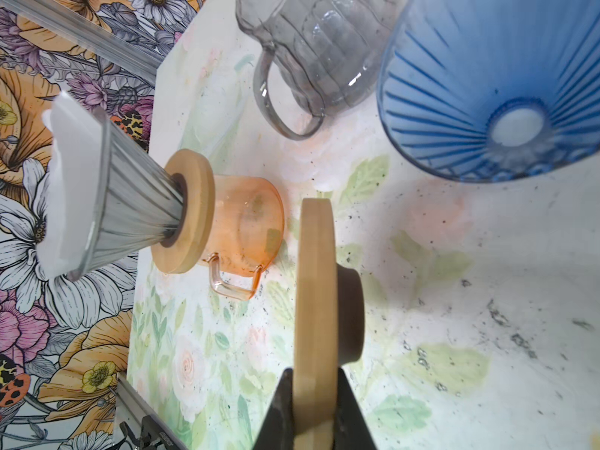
- Compute the depth of the point at [548, 76] in camera coordinates. Give it in millimetres.
- 111 mm.
- Depth to the point at [397, 238], please. Give it in millimetres.
- 182 mm.
- how far away is the point at [234, 141] from the camera in this shot
Give it in millimetres.
- 366 mm.
- How far back from the lens is the point at [531, 107]? Give it in millimetres.
- 129 mm.
- Going by depth from the camera, is the point at [437, 404] the nearer one relative to the point at [271, 189]? Yes or no?
- Yes.
